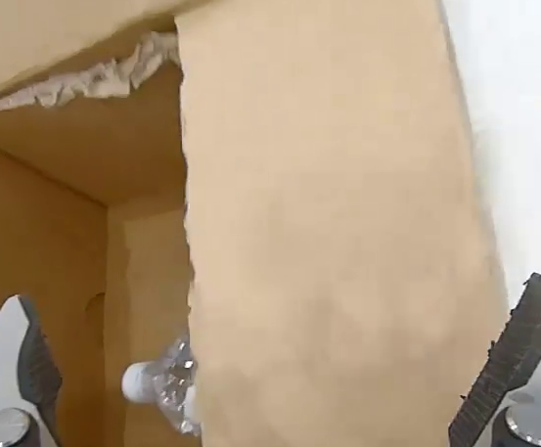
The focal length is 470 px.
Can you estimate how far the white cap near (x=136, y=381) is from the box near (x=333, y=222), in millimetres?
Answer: 206 millimetres.
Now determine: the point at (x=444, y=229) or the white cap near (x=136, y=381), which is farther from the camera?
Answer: The white cap near (x=136, y=381).
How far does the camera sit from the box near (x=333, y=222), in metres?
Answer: 0.184 metres.
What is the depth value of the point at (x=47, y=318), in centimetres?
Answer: 34.5 centimetres.
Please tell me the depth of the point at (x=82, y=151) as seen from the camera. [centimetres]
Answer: 34.5 centimetres.
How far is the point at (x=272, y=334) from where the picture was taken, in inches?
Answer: 7.2 inches.
